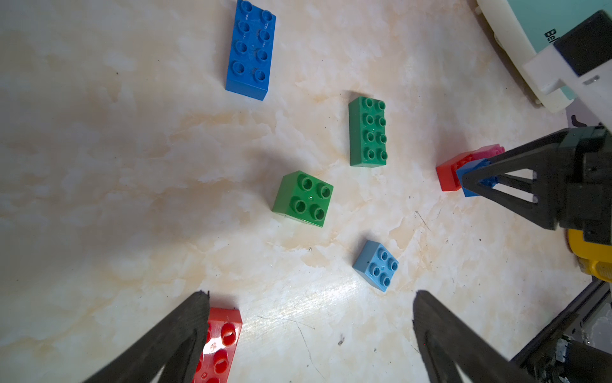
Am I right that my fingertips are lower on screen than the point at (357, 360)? No.
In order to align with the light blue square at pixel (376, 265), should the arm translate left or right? Right.
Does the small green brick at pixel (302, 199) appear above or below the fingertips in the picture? In the picture, the small green brick at pixel (302, 199) is above the fingertips.
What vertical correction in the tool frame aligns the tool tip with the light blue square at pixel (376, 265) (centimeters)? In gripper coordinates, the vertical correction needed to align with the light blue square at pixel (376, 265) is 6.5 centimetres down.
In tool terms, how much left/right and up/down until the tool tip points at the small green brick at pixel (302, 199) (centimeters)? 0.3 centimetres left and 1.1 centimetres up to line up with the small green brick at pixel (302, 199).
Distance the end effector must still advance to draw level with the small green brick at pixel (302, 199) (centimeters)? Roughly 7.0 centimetres.
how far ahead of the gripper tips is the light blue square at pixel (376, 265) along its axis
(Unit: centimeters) Something like 8.5 centimetres.
